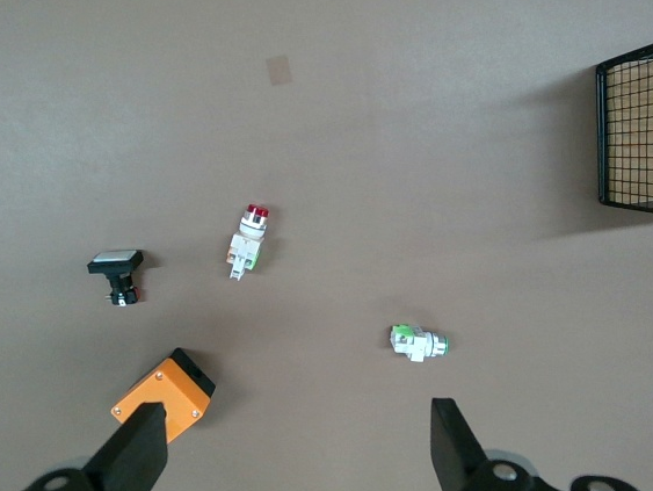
The distance from the camera to point <304, 42> is 0.48 metres.
The estimated depth of the red button at <246, 243> from the camera is 0.49 metres.
From where the picture was taken, the green-capped button at <421, 343> is about 0.51 metres away.
A string stretched from the orange box at <162, 389> to point <204, 372> would measure 0.07 metres.
In camera coordinates, the orange box at <162, 389> has a depth of 0.48 metres.
Seen from the camera, of point <282, 484> and the white cap at <118, 275> the further one is point <282, 484>.
Point <204, 372> appears at a camera distance of 0.55 metres.
The green-capped button at <421, 343> and point <9, 304> sit about 0.49 metres from each other.
